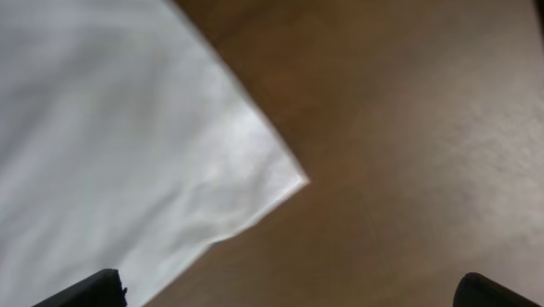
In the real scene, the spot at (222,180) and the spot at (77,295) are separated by 0.148 m, point to point.
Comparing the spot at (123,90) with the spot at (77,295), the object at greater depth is the spot at (123,90).
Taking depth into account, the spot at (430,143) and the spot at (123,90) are 0.184 m apart.
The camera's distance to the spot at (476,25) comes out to 0.189 m.
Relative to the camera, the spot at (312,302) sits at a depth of 0.248 m.
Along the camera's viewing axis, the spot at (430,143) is 0.210 m out.
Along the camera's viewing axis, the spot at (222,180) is 0.224 m out.
